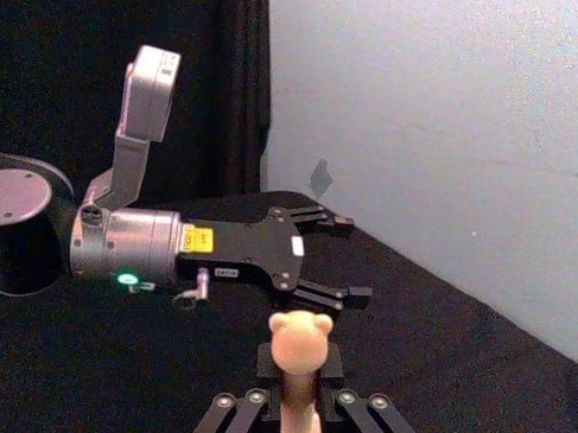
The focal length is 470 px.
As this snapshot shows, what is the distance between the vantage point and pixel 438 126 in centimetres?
59.3

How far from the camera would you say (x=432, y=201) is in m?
0.62

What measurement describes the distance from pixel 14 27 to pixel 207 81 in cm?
34.7

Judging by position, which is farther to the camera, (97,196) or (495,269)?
(495,269)

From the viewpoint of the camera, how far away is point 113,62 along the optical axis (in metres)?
0.85

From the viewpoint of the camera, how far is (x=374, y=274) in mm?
619

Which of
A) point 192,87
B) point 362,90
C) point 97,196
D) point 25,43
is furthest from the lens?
point 192,87

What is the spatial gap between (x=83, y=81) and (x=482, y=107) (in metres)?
0.68

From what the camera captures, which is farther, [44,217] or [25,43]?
[25,43]

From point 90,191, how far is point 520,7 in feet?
1.47

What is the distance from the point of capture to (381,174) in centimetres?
70.2

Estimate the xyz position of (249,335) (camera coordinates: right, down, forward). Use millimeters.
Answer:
(-41, 123, 486)

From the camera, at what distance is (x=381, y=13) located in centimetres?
64.8

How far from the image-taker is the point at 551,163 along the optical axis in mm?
473

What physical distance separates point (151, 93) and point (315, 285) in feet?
0.59

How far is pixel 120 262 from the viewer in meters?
0.34

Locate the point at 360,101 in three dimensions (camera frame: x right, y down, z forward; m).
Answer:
(0.109, -0.177, 0.718)

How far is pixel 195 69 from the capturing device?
921 millimetres

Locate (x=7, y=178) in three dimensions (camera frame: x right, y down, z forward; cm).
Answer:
(-20.0, -2.7, 32.5)

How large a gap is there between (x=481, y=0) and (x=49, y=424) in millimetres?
583

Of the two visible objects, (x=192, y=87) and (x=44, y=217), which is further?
(x=192, y=87)

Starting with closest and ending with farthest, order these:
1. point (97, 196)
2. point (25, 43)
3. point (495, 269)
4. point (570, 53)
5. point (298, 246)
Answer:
point (97, 196) → point (298, 246) → point (570, 53) → point (495, 269) → point (25, 43)

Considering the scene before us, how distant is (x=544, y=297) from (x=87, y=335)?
47.3cm
